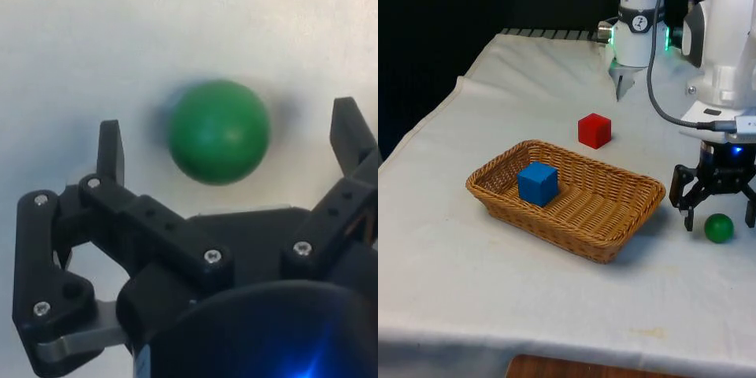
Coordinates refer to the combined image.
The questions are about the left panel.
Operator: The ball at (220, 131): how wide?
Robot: I'd put it at 4.3 cm.
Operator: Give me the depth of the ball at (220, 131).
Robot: Its depth is about 23.3 cm.
